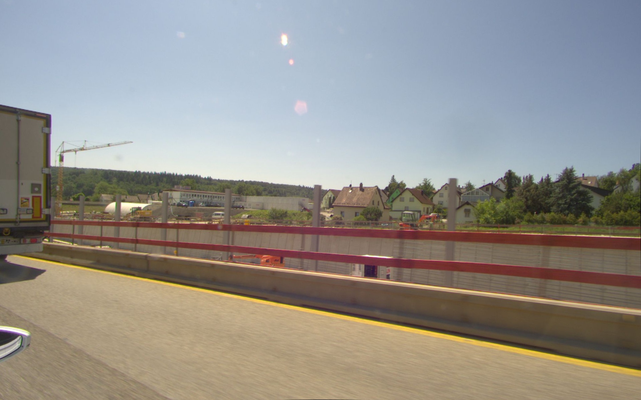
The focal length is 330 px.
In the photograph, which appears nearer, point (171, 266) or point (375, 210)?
point (171, 266)

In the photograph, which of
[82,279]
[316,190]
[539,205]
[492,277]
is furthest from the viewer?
[539,205]

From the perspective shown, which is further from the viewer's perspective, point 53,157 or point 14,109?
point 53,157

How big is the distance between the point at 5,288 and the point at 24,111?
4257 millimetres

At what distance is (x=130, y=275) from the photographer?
25.0 ft

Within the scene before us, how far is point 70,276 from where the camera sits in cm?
756

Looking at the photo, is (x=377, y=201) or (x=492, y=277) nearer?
(x=492, y=277)

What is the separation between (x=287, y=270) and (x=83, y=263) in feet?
98.8

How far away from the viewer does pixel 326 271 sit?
3650cm

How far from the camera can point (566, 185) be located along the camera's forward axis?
5858 centimetres

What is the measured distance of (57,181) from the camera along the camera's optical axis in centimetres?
856

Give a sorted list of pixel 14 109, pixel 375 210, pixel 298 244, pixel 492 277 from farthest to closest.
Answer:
1. pixel 375 210
2. pixel 298 244
3. pixel 492 277
4. pixel 14 109

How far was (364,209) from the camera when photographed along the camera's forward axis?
2567 inches

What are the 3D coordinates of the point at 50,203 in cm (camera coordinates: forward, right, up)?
(845, -697, 8)

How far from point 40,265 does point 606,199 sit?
255ft

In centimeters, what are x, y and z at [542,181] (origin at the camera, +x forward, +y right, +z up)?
(6713, 4528, 489)

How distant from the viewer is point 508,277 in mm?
27394

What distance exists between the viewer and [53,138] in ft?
28.0

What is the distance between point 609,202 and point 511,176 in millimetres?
22369

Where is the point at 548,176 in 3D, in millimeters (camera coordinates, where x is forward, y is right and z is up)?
(64645, 44781, 5708)

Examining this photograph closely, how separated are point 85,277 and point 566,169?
73520mm

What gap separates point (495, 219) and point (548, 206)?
26882mm

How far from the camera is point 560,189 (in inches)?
2363
